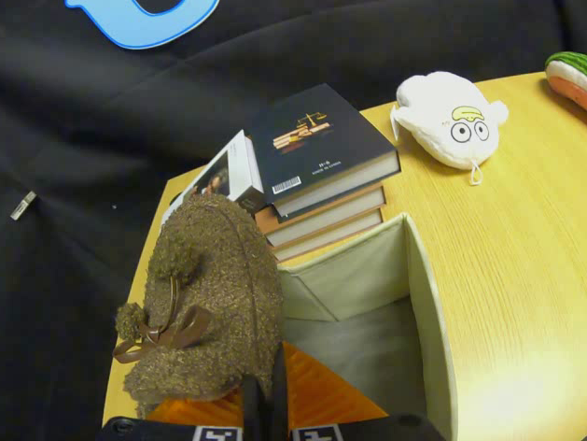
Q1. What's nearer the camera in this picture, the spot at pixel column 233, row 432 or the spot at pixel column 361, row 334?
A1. the spot at pixel column 233, row 432

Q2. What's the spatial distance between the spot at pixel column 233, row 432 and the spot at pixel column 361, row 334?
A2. 268 mm

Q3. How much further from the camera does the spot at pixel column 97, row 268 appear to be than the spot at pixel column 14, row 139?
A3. 256 mm

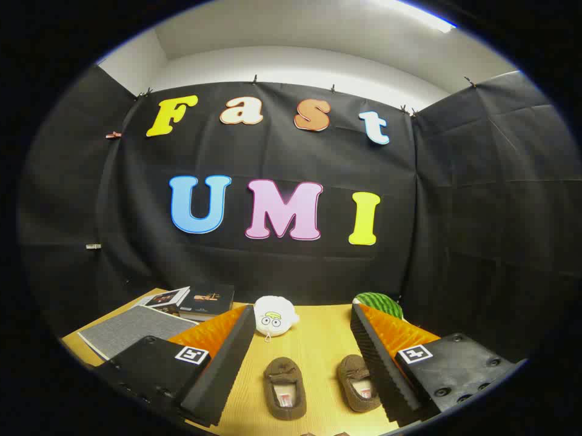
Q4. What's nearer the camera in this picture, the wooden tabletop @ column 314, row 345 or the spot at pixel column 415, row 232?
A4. the wooden tabletop @ column 314, row 345

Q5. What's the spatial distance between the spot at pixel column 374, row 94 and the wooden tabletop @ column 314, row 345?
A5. 1563 mm

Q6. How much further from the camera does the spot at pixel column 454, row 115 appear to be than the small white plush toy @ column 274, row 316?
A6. 124 mm

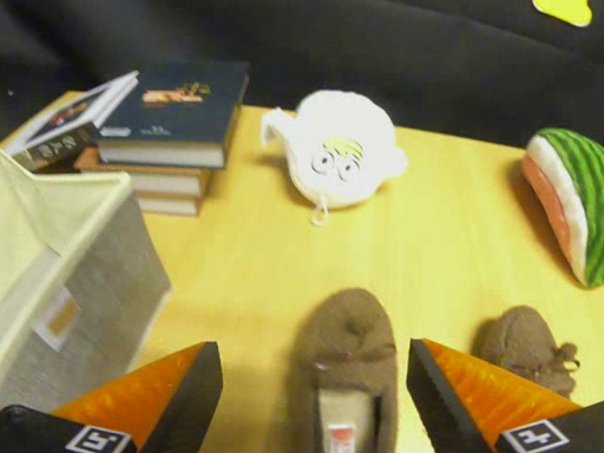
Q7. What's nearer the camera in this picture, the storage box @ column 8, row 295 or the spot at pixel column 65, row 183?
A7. the spot at pixel column 65, row 183

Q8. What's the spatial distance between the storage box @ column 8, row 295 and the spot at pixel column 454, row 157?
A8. 693 mm

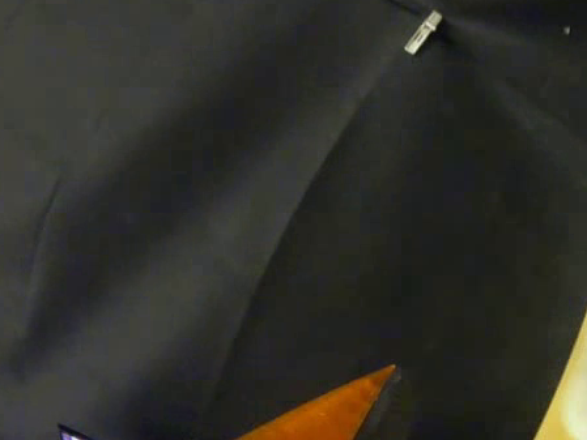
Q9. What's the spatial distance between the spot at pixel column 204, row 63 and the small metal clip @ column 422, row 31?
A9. 408 mm

